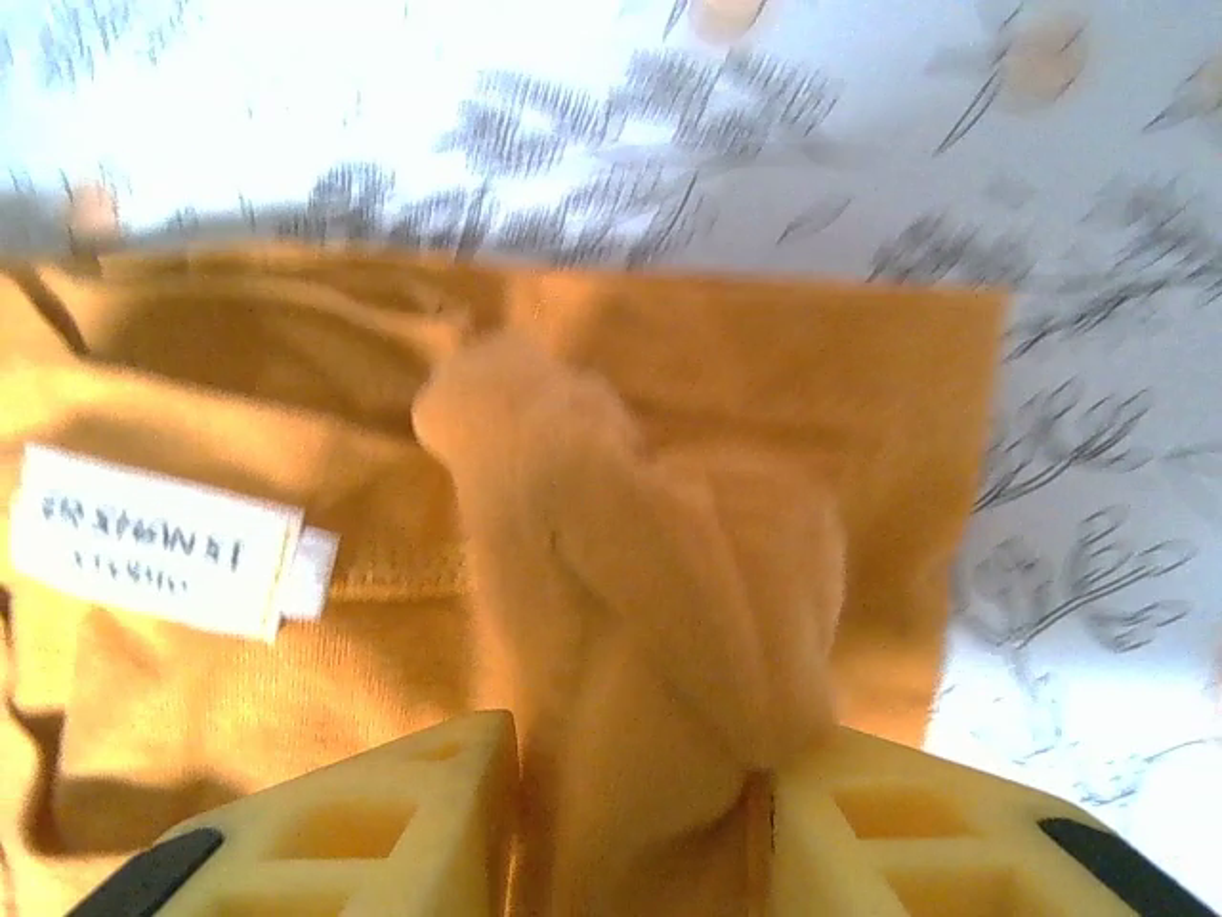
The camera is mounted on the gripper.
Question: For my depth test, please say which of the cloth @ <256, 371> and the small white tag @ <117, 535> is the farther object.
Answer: the cloth

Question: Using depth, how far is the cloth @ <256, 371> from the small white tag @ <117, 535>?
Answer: ~3.6 cm

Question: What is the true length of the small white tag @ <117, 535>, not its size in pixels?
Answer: ~3.7 cm

